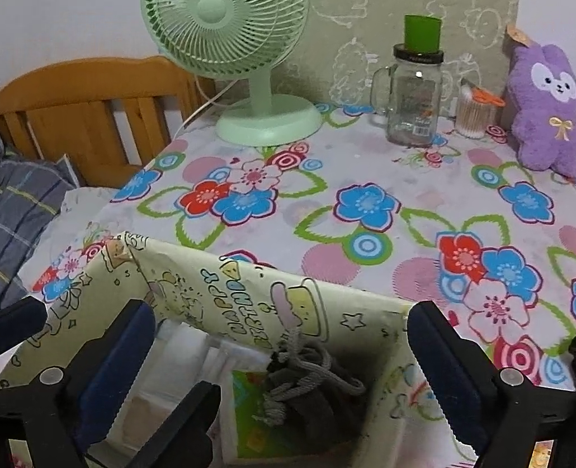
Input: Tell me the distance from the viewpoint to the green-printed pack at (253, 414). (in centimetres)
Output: About 16.1 centimetres
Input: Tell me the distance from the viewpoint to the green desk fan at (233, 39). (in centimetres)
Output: About 35.0 centimetres
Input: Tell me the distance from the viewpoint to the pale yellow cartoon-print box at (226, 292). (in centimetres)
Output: About 19.9 centimetres
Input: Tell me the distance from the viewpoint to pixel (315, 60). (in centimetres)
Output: About 55.3 centimetres
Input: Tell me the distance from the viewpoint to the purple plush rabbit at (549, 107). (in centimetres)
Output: About 37.1 centimetres
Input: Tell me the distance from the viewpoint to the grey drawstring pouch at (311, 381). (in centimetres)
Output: About 15.4 centimetres
